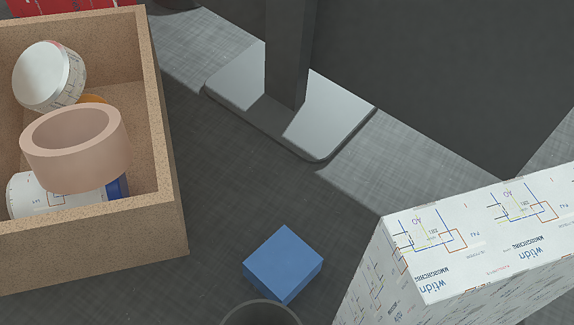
Question: closer to camera: point <325, 99> or the monitor located at <405, 69>?
Answer: The monitor located at <405, 69>.

Question: how far away is point <512, 126> from the camera in this shot
(in centimeters)
Answer: Approximately 46.1cm.

Question: How distant is the monitor located at <405, 69> from the block located at <282, 266>? (in centimeters)
Answer: Approximately 25.2cm.

Question: Of the can located at <48, 76> and point <434, 222>, which is a longer way from the camera?
Answer: The can located at <48, 76>.

